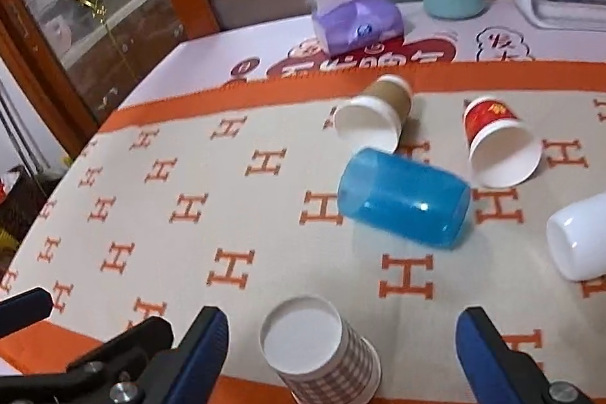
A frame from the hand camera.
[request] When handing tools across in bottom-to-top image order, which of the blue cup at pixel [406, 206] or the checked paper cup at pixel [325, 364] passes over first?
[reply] The checked paper cup
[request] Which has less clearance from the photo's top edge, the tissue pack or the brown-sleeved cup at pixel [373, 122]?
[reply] The tissue pack
